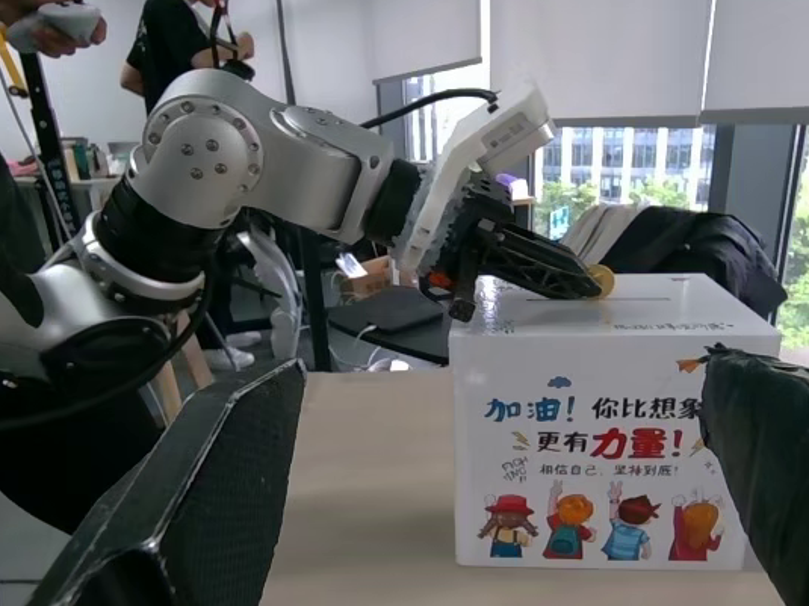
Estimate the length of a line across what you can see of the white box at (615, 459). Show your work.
Physical span ≈ 14.9 cm
Endpoints: (615, 290), (615, 567)
Span in pixels = 567 - 290 = 277 px
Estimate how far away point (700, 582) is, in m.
0.318
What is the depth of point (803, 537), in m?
0.073
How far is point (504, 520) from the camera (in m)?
0.319
